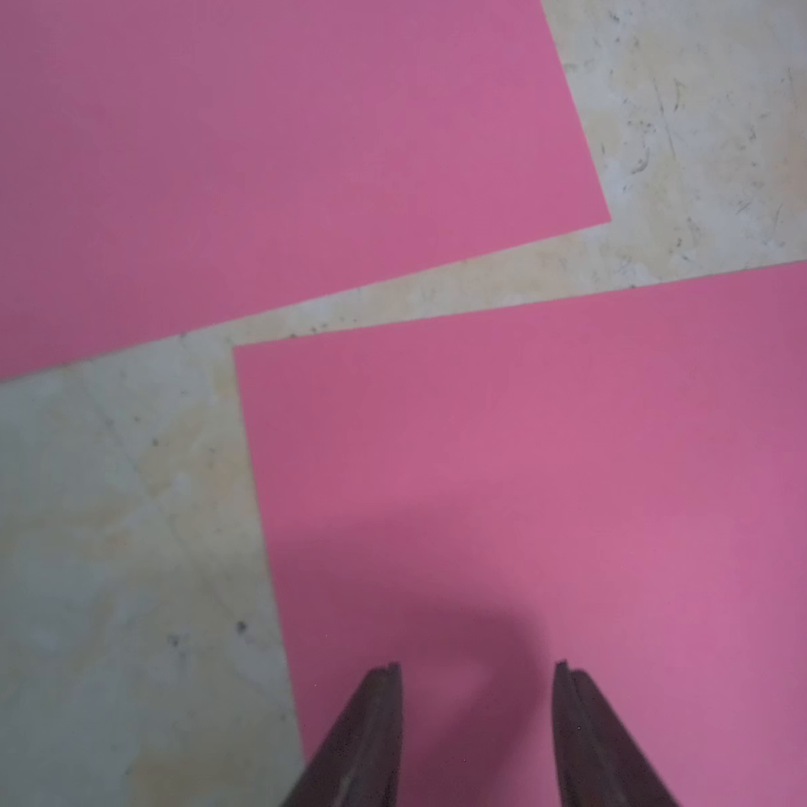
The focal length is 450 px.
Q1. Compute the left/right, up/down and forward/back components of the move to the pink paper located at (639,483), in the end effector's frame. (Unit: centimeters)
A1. right 4.4 cm; up 2.6 cm; forward 2.9 cm

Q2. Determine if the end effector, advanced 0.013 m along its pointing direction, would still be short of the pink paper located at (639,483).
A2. yes

